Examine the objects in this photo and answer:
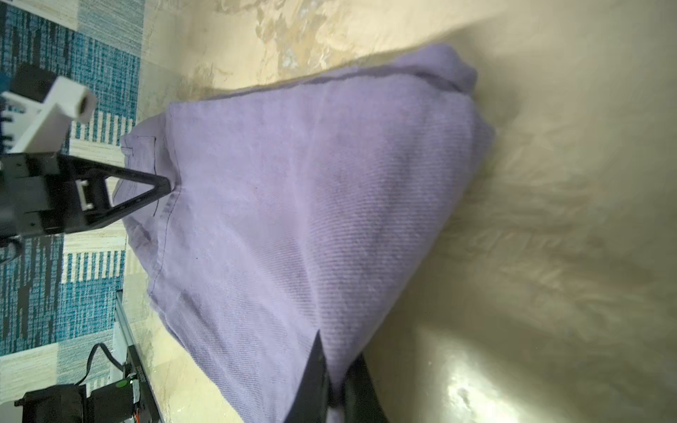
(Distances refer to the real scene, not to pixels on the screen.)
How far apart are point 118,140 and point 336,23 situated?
0.699 metres

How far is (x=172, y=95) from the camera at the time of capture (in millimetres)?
379

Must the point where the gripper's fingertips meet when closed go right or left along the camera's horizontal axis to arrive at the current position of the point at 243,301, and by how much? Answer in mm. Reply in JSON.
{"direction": "left", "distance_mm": 71}

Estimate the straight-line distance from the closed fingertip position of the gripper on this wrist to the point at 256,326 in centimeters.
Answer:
9.8

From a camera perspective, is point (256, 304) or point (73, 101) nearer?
point (256, 304)

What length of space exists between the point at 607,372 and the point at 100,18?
0.889m

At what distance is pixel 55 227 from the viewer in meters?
0.209

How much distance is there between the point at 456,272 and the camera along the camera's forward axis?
0.351 feet

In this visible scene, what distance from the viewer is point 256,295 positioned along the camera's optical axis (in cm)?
17.2

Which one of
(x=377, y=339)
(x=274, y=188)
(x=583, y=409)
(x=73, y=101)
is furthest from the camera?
(x=73, y=101)

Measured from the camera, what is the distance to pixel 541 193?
0.089m

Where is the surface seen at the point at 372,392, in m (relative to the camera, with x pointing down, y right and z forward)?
(0.046, 0.010, 0.064)

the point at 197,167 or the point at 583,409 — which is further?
the point at 197,167

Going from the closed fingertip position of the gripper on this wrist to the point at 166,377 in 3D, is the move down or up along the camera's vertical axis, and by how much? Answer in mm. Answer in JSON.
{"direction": "down", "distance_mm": 188}

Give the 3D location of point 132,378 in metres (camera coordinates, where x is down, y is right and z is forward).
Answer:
(0.293, -0.375, 0.441)

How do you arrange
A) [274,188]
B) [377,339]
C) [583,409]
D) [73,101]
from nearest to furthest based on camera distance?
[583,409] < [377,339] < [274,188] < [73,101]

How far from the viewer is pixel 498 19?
0.098 m

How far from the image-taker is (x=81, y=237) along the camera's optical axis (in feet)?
1.905

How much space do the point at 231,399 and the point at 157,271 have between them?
224 mm

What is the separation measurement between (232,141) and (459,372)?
0.224 meters

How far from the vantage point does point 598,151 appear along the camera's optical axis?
8.0 cm

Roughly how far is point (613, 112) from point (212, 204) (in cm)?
26.4

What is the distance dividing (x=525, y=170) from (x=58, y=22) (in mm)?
837

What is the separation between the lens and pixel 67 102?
0.231 m

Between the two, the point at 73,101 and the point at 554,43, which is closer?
the point at 554,43

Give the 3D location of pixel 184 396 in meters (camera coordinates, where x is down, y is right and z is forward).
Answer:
(0.230, -0.198, 0.314)

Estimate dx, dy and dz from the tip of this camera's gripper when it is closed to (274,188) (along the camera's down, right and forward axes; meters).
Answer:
(-0.064, -0.043, 0.073)
